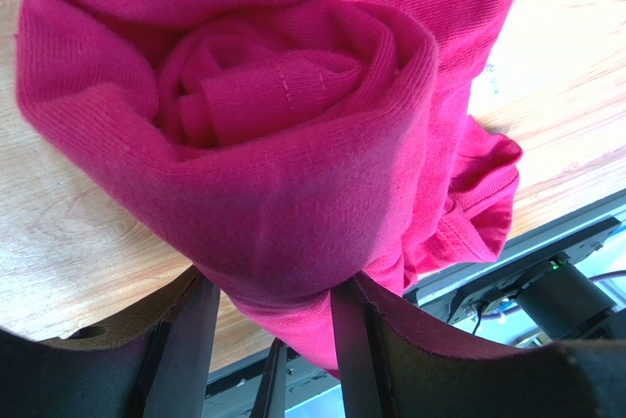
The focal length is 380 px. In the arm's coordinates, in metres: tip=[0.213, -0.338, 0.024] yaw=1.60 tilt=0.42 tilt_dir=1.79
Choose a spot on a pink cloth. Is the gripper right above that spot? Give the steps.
Pink cloth: pixel (259, 116)
Going straight down, the gripper lands at: (274, 260)
Gap right in the picture ≈ -0.009 m
Gap up in the picture ≈ 0.073 m
Picture right, in the arm's axes = (cos(yaw), sin(yaw)) = (cos(1.60), sin(1.60)) = (-0.029, 1.000)
Picture up, in the arm's axes = (-sin(yaw), cos(yaw)) = (-1.000, -0.029)
Move = gap right · picture right + gap up · picture up = -0.009 · (-0.029, 1.000) + 0.073 · (-1.000, -0.029) = (-0.073, -0.011) m
Goal = tip + move = (0.213, -0.338) + (-0.073, -0.011) = (0.140, -0.349) m
Length of the move = √((-0.073)² + (-0.011)²) = 0.074 m
Lined up (within 0.02 m)? 0.074 ≥ 0.02, so no
